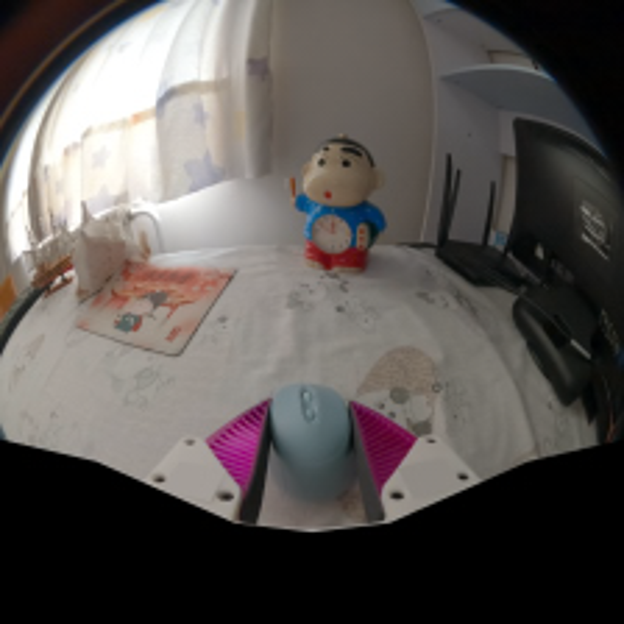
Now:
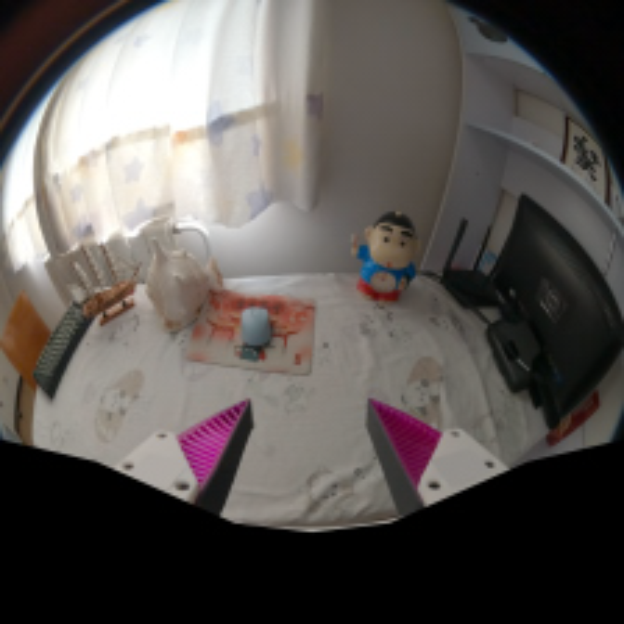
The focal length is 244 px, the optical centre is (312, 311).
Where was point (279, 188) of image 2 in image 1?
[232, 163]
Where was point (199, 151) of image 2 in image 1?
[148, 130]
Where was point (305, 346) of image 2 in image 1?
[191, 319]
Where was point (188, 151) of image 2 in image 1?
[139, 131]
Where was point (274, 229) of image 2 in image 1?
[229, 213]
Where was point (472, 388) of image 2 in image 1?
[500, 403]
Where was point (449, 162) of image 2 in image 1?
[432, 123]
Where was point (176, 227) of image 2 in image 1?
[131, 212]
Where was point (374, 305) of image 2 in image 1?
[323, 273]
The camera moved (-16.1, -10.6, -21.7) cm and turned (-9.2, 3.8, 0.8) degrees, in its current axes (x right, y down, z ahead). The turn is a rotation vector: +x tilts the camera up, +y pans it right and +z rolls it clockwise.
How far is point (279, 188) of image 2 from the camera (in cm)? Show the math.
In image 1: (232, 163)
Lens distortion: too large to triangulate
Depth ~ 67.1 cm
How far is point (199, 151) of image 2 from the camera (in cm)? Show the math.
In image 1: (148, 130)
Lens distortion: too large to triangulate
Depth ~ 48.4 cm
